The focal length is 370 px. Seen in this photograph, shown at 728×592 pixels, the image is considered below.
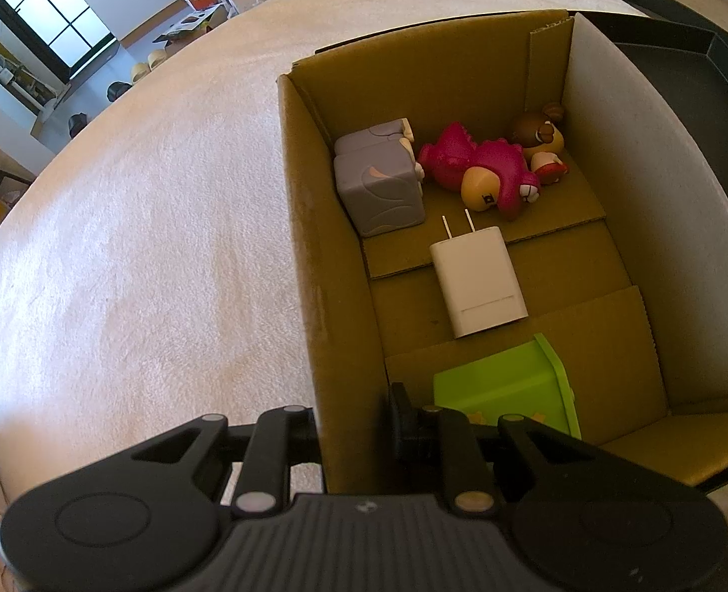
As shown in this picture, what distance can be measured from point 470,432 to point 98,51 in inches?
128.55

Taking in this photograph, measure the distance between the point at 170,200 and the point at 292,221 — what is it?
0.744ft

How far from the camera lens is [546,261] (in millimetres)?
174

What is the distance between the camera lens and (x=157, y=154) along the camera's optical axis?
1.040 feet

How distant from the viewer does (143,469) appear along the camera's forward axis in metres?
0.06

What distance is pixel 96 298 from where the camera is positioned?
269 mm

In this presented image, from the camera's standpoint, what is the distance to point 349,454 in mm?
96

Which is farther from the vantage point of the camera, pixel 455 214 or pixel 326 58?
pixel 455 214

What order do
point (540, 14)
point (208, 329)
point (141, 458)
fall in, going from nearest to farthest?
1. point (141, 458)
2. point (540, 14)
3. point (208, 329)

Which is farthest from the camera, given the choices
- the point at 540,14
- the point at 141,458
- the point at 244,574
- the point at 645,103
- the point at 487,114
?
the point at 487,114

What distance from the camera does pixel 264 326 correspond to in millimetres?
210

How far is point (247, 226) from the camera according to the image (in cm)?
24.3

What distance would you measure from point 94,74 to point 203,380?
2757mm

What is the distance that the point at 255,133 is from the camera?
28.1 cm

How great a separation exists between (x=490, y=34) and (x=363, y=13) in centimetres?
26.1

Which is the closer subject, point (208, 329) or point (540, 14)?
point (540, 14)

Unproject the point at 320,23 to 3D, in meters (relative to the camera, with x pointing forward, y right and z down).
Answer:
(0.328, -0.047, -0.298)

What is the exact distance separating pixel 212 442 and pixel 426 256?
142mm

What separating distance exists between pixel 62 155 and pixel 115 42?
8.158 ft

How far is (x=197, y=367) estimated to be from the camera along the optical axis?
0.695 feet

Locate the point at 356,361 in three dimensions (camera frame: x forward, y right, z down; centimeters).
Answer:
(12.7, -0.3, 2.2)

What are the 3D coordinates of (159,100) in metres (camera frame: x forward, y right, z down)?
(0.363, -0.251, -0.241)

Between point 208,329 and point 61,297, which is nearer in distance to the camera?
point 208,329
